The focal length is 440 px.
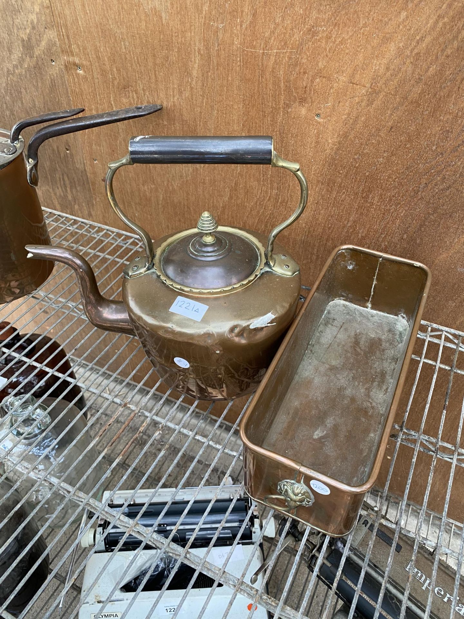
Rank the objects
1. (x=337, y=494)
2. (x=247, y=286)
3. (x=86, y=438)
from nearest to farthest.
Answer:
(x=337, y=494) → (x=247, y=286) → (x=86, y=438)

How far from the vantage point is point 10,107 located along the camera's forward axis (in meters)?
0.88

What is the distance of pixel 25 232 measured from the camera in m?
0.67

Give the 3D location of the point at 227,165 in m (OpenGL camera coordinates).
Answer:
(-0.01, 0.24, -0.73)

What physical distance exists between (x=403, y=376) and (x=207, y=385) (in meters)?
0.24

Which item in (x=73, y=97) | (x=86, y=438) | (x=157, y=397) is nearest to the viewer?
(x=73, y=97)

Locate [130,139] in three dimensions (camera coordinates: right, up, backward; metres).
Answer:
(-0.11, 0.19, -0.49)

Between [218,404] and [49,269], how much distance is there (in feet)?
1.82

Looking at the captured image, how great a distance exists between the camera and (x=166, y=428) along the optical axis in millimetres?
1215

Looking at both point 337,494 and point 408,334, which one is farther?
point 408,334

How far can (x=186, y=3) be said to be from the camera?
610 mm

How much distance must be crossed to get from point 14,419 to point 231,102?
665 millimetres

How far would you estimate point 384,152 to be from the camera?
0.61 m

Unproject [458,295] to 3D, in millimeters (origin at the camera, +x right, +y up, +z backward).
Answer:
(354, 22, -683)

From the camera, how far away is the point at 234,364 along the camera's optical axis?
1.73 feet

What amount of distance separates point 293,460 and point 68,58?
2.41 feet

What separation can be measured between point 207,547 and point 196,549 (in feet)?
0.08

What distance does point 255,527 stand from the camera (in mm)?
755

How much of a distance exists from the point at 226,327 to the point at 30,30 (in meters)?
0.66

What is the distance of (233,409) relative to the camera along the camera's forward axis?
1.10 meters

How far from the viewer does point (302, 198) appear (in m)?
0.52

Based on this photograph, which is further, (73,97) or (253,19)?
(73,97)

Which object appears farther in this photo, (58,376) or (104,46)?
(58,376)
